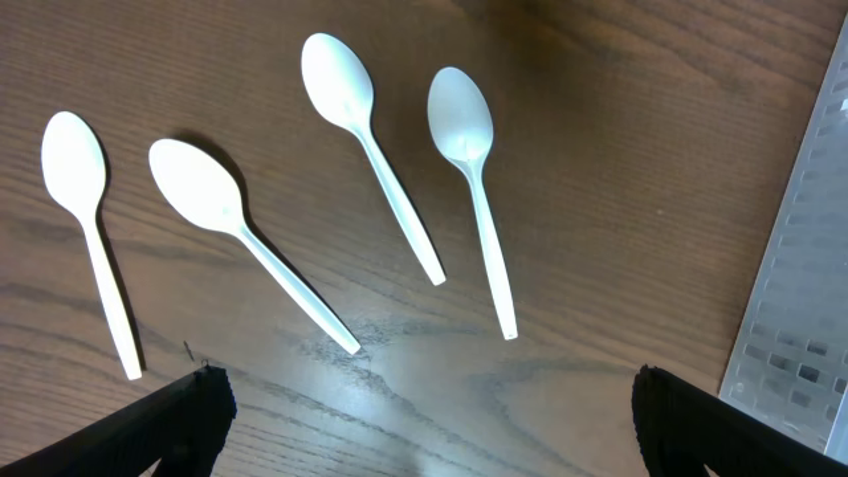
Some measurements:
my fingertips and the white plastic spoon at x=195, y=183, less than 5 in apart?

nope

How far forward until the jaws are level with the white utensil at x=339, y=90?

198 mm ahead.

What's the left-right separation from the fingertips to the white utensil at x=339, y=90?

About 52 mm to the left.

